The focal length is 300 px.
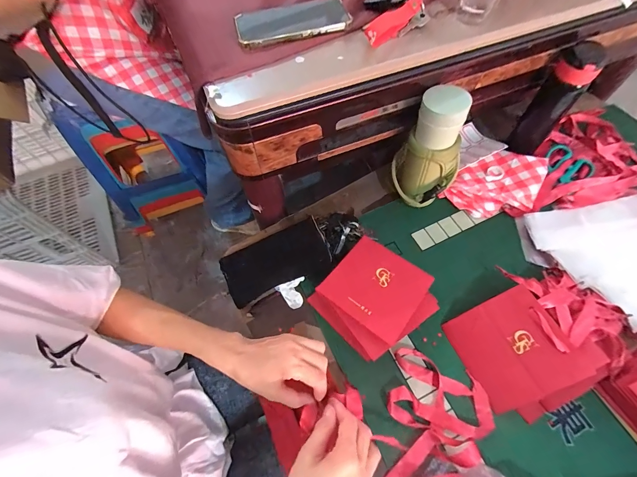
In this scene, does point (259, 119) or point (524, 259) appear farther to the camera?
point (524, 259)

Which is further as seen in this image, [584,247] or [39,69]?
[39,69]

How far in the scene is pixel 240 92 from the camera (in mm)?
396

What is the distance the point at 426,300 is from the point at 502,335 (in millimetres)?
118

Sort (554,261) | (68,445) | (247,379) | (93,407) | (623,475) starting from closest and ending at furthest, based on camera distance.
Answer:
(68,445)
(93,407)
(247,379)
(623,475)
(554,261)

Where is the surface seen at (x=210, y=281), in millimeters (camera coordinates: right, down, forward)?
(-387, 153, 1072)

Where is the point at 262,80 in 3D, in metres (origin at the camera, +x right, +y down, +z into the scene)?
(-0.075, -0.211, 0.399)

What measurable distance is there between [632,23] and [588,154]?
0.223 m

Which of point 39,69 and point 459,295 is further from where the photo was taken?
point 39,69

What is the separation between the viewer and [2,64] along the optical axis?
0.606 meters

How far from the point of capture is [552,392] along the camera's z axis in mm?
407

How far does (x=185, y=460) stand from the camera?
402mm

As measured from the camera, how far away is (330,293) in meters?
0.475

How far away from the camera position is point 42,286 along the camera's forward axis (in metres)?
0.296

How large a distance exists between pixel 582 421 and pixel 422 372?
230 millimetres

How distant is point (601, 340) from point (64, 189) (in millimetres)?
1726

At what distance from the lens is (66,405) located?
0.231 m

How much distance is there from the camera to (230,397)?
51.1 cm

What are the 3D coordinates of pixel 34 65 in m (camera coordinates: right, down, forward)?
(-0.577, -0.353, 0.609)

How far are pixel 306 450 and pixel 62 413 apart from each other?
22.9 centimetres

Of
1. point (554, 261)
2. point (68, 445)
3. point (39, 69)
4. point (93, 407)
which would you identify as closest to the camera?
point (68, 445)

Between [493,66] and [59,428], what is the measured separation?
66.1cm

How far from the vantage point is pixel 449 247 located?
0.564 m
